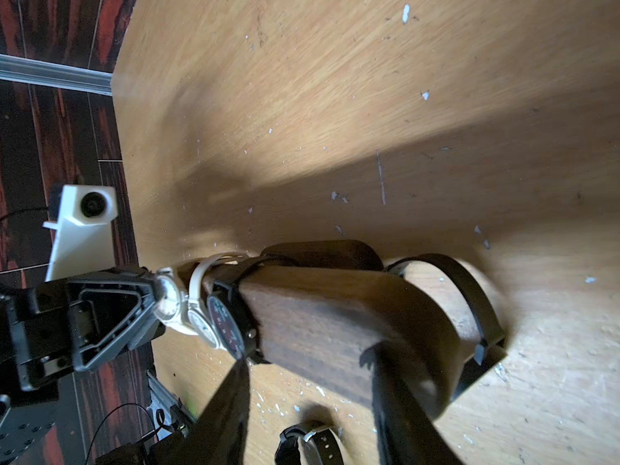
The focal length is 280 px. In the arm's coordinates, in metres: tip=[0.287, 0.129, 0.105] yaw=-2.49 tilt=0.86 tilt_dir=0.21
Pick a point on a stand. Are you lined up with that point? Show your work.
Stand: pixel (332, 320)
Spot straight below the gripper: (332, 354)
Gap right in the picture: about 0.000 m
Gap up in the picture: about 0.014 m
Picture right, in the arm's axes = (cos(yaw), sin(yaw)) = (cos(-2.49), sin(-2.49)) = (-0.795, -0.606)
Picture up, in the arm's axes = (-sin(yaw), cos(yaw)) = (0.606, -0.795)
Move = gap right * picture right + gap up * picture up = 0.000 * (-0.795, -0.606) + 0.014 * (0.606, -0.795) = (0.008, -0.011) m
Goal = tip + move = (0.287, 0.129) + (0.008, -0.011) = (0.295, 0.118) m
Length of the move = sqrt(0.008^2 + (-0.011)^2) = 0.014 m
Lined up (within 0.02 m)? 0.014 < 0.02, so yes
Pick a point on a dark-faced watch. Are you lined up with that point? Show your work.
Dark-faced watch: pixel (229, 329)
Spot straight below the gripper: (332, 354)
Gap right in the picture: about -0.065 m
Gap up in the picture: about -0.014 m, after correcting for the viewing angle (in raw pixels, the point is above the landing spot)
Picture right, in the arm's axes = (cos(yaw), sin(yaw)) = (cos(-2.49), sin(-2.49)) = (-0.795, -0.606)
Picture up, in the arm's axes = (-sin(yaw), cos(yaw)) = (0.606, -0.795)
Move = gap right * picture right + gap up * picture up = -0.065 * (-0.795, -0.606) + (-0.014) * (0.606, -0.795) = (0.043, 0.051) m
Goal = tip + move = (0.287, 0.129) + (0.043, 0.051) = (0.330, 0.180) m
Length of the move = sqrt(0.043^2 + 0.051^2) = 0.067 m
Lined up (within 0.02 m)? 0.067 >= 0.02, so no
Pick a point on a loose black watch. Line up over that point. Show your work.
Loose black watch: pixel (309, 445)
Spot straight below the gripper: (332, 354)
Gap right in the picture: about -0.082 m
Gap up in the picture: about -0.145 m
Picture right, in the arm's axes = (cos(yaw), sin(yaw)) = (cos(-2.49), sin(-2.49)) = (-0.795, -0.606)
Picture up, in the arm's axes = (-sin(yaw), cos(yaw)) = (0.606, -0.795)
Move = gap right * picture right + gap up * picture up = -0.082 * (-0.795, -0.606) + (-0.145) * (0.606, -0.795) = (-0.023, 0.165) m
Goal = tip + move = (0.287, 0.129) + (-0.023, 0.165) = (0.264, 0.294) m
Length of the move = sqrt((-0.023)^2 + 0.165^2) = 0.167 m
Lined up to begin with (within 0.02 m)? 0.167 >= 0.02, so no
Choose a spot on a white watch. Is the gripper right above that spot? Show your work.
White watch: pixel (169, 301)
Spot straight below the gripper: (332, 354)
Gap right in the picture: about -0.141 m
Gap up in the picture: about -0.022 m, after correcting for the viewing angle (in raw pixels, the point is above the landing spot)
Picture right, in the arm's axes = (cos(yaw), sin(yaw)) = (cos(-2.49), sin(-2.49)) = (-0.795, -0.606)
Picture up, in the arm's axes = (-sin(yaw), cos(yaw)) = (0.606, -0.795)
Move = gap right * picture right + gap up * picture up = -0.141 * (-0.795, -0.606) + (-0.022) * (0.606, -0.795) = (0.099, 0.103) m
Goal = tip + move = (0.287, 0.129) + (0.099, 0.103) = (0.386, 0.232) m
Length of the move = sqrt(0.099^2 + 0.103^2) = 0.143 m
Lined up (within 0.02 m)? 0.143 >= 0.02, so no
